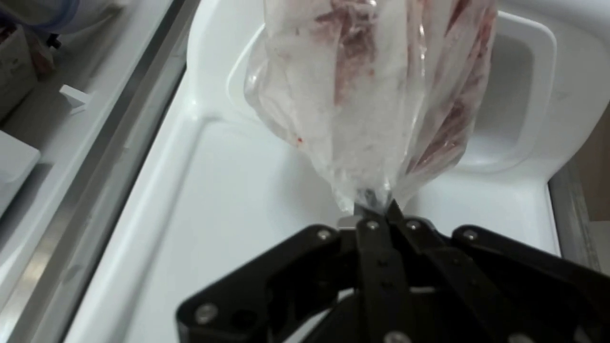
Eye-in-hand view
- depth from camera for point column 395, row 160
Don't use digits.
- Six inches.
- Please estimate how far the bag at column 376, row 95 lies from point column 102, row 278. Don't use digits.
- Seven inches.
- Is point column 520, row 178 farther from the camera than the bag at column 376, row 95, or is it the other way around?
- Point column 520, row 178.
- How far off is point column 198, row 212 from whoever took this picture? Don't use digits.
- Nine inches.
